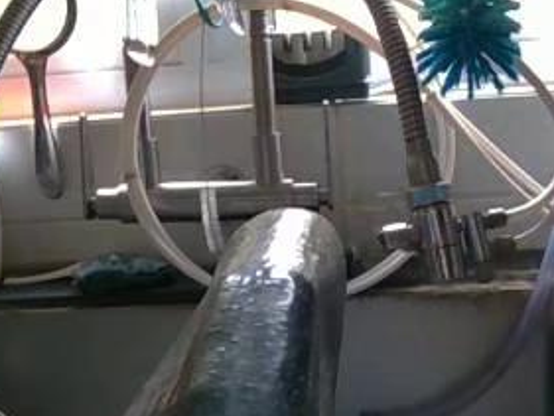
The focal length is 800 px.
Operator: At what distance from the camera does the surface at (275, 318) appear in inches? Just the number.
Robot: 2.6
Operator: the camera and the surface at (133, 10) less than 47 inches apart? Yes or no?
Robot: Yes.
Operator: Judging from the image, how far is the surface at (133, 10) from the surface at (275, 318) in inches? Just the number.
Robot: 21.1
